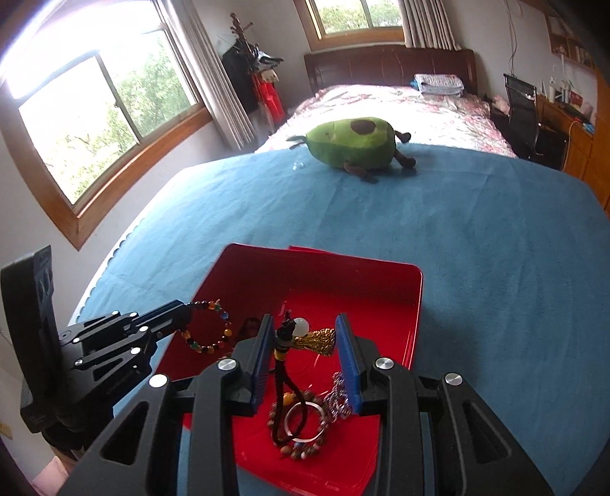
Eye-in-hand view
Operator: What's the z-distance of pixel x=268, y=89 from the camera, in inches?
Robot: 70.0
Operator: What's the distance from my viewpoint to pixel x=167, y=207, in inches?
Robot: 25.0
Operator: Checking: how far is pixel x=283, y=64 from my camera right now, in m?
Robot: 1.971
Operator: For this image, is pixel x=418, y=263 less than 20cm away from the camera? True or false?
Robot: false
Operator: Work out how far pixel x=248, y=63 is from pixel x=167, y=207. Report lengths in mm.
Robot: 1906
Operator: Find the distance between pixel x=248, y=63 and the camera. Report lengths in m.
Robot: 1.560
